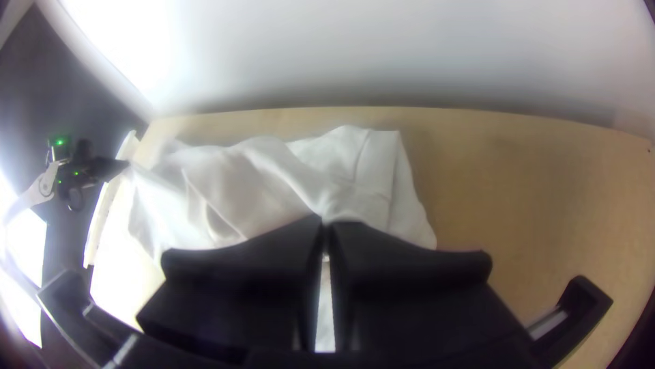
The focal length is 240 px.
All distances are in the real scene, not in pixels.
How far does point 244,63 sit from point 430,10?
37.3cm

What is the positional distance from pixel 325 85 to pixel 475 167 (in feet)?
1.069

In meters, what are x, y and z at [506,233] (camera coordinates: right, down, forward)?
(0.151, 0.065, 0.148)

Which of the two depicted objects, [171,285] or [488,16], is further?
[488,16]

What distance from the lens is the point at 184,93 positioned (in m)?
0.656

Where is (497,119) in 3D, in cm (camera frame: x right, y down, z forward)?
(17.8, -3.9, 19.8)

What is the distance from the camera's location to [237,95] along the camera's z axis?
57.0 cm

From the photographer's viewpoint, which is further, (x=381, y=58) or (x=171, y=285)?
(x=381, y=58)

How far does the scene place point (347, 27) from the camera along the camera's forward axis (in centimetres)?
30.7

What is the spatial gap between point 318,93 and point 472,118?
0.323m

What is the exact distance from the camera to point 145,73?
616mm

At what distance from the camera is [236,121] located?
0.366 m

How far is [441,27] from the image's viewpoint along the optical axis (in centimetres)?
25.2

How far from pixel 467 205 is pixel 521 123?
11.4 cm

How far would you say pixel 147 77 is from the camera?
0.639 meters

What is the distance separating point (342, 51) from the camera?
353 millimetres

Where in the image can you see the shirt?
(246, 177)

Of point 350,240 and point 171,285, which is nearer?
point 171,285
